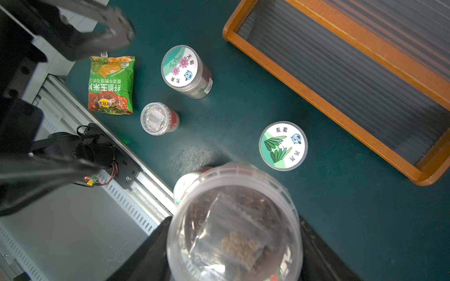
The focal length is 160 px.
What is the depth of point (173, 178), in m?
0.413
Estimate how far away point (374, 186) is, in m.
0.332
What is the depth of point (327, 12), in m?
0.205
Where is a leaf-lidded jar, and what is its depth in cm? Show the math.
Position in the image: (283, 146)
Edge pixels: (262, 158), (304, 133)
Span in pixels = sqrt((304 - 262)**2 + (158 - 133)**2) = 49 px
Actual span ~ 8.3 cm
Distance from the camera = focal length * actual span / span in pixels = 160 * 8.3 / 49 = 27.1 cm
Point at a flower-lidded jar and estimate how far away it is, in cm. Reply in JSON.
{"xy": [186, 70], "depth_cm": 31.3}
